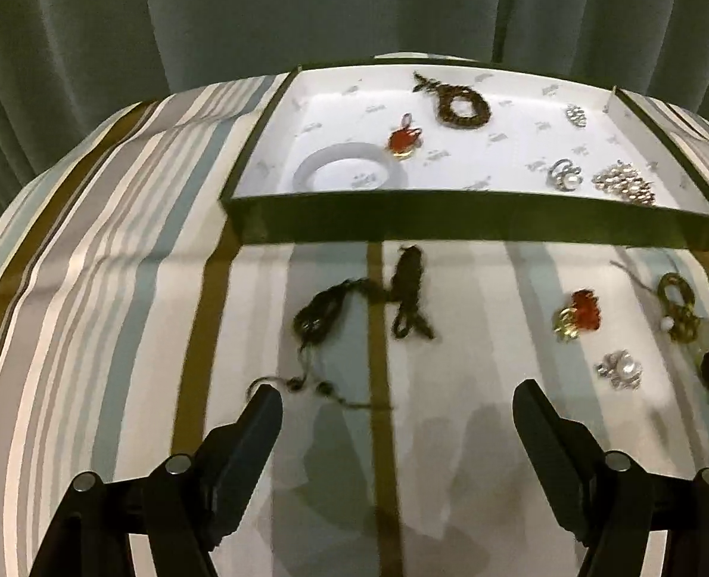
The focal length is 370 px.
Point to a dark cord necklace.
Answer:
(322, 315)

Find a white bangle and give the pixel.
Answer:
[344, 167]

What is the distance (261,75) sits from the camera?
62.1 cm

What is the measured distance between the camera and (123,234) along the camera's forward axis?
22.4cm

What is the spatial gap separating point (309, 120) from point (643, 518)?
1.065 ft

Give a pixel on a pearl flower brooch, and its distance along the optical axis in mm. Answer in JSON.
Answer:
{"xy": [624, 370], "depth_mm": 130}

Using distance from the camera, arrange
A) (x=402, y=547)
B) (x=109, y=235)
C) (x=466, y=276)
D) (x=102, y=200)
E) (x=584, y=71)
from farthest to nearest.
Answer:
1. (x=584, y=71)
2. (x=102, y=200)
3. (x=109, y=235)
4. (x=466, y=276)
5. (x=402, y=547)

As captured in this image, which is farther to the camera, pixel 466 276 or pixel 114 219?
pixel 114 219

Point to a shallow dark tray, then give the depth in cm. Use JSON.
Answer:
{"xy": [478, 221], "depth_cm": 17.7}

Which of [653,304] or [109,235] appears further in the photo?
[109,235]

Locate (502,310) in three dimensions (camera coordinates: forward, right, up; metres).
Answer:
(0.163, 0.070, -0.010)

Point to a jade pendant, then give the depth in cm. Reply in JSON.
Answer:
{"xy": [677, 307], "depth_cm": 14.4}

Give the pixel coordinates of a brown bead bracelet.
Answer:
(461, 108)

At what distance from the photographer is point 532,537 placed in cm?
10.0

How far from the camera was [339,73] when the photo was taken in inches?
11.96

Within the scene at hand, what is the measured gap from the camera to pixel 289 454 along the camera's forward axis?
132 mm

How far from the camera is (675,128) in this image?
1.047ft

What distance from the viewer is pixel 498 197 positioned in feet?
0.531

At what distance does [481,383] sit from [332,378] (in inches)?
2.48

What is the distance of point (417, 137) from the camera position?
0.250 meters

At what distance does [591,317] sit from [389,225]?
11.1 cm

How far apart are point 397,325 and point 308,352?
0.041 meters

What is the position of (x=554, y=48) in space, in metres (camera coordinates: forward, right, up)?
(0.537, 0.387, 0.493)
